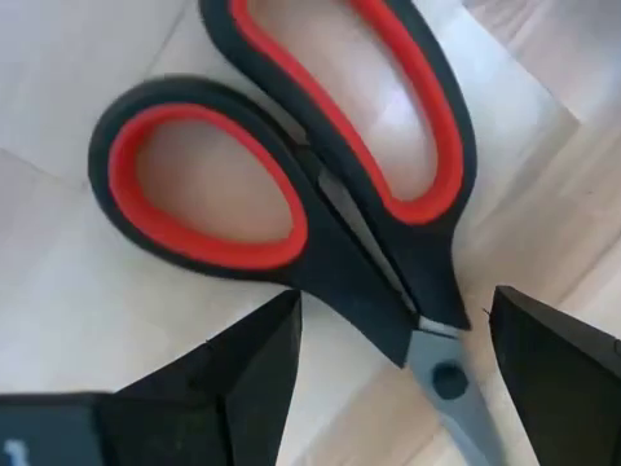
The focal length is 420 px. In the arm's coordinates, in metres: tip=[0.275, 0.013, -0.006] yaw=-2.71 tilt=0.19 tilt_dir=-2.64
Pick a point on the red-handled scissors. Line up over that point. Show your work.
Red-handled scissors: pixel (312, 194)
Going straight down, the gripper lands at: (395, 306)
Error right in the picture ≈ -0.021 m
Error up in the picture ≈ 0.031 m
Picture right, in the arm's axes = (cos(yaw), sin(yaw)) = (cos(-2.71), sin(-2.71)) = (-0.908, -0.418)
Picture up, in the arm's axes = (-sin(yaw), cos(yaw)) = (0.418, -0.908)
Move = error right × picture right + error up × picture up = -0.021 × (-0.908, -0.418) + 0.031 × (0.418, -0.908) = (0.032, -0.019) m
Goal = tip + move = (0.275, 0.013) + (0.032, -0.019) = (0.307, -0.006) m
Length of the move = √(0.032² + (-0.019)²) = 0.037 m
Lined up already (within 0.02 m)? 0.037 ≥ 0.02, so no
